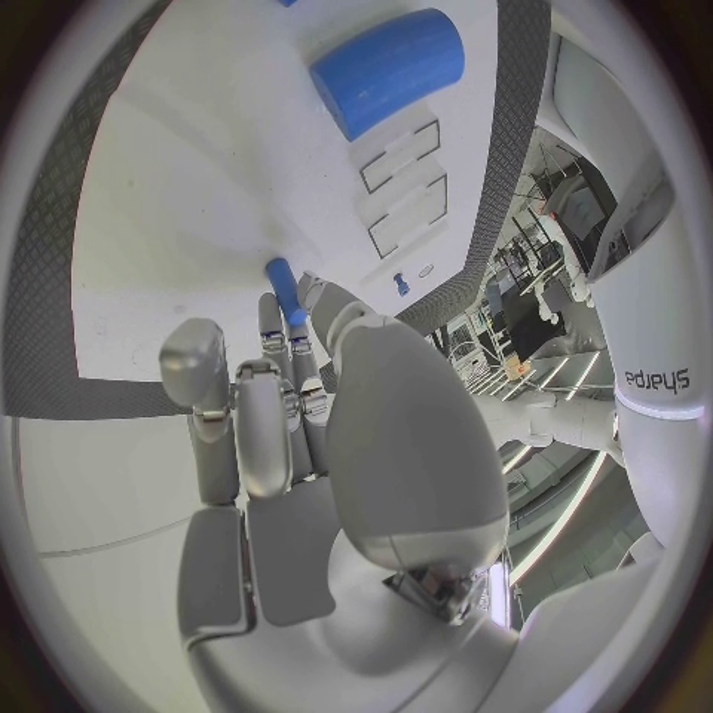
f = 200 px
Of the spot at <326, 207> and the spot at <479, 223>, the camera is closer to the spot at <326, 207>.
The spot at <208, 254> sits 10.5 cm from the camera.
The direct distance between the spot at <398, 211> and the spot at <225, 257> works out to 12.7 cm.
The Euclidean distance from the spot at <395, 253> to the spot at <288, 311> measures 12.6 cm.
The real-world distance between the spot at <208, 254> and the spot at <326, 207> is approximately 8.2 cm.
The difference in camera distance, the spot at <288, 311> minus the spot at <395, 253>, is -6.7 cm.
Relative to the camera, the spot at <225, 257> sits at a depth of 11.3 cm.
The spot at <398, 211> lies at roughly 13.2 cm from the camera.
